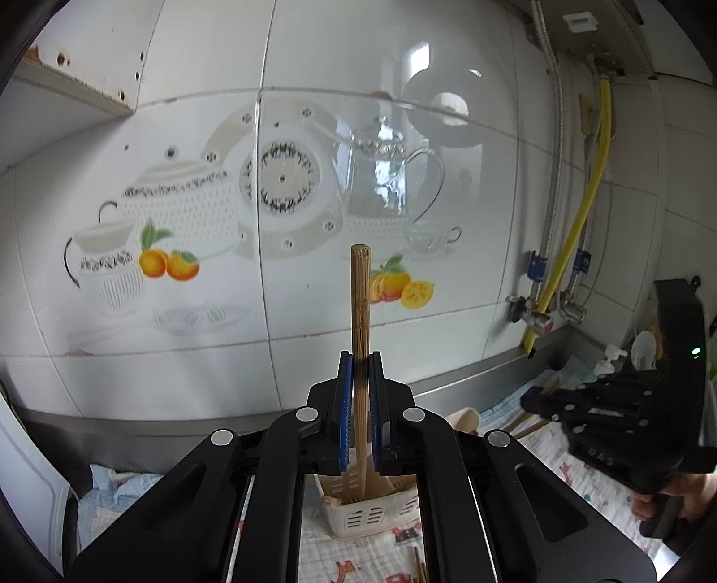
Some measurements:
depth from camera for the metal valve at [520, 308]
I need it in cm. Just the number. 39.9
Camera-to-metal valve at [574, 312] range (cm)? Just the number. 39.9
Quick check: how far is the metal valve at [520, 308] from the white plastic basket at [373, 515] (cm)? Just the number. 36.9
